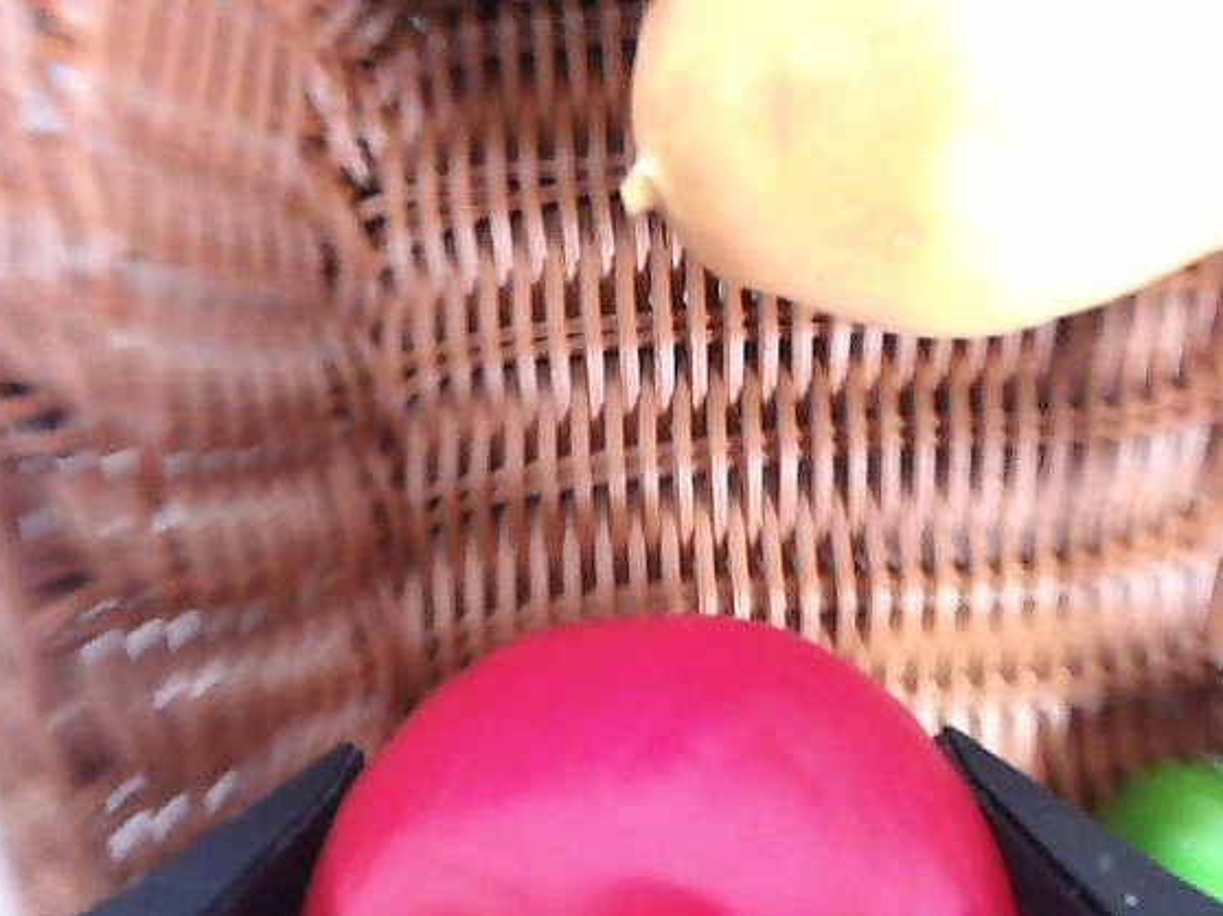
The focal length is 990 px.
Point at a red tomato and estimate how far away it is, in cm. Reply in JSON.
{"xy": [667, 833], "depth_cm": 8.4}
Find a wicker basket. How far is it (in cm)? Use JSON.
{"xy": [332, 388], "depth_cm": 15.2}
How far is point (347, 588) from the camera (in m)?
0.155
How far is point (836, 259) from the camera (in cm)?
11.0
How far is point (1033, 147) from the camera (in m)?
0.097
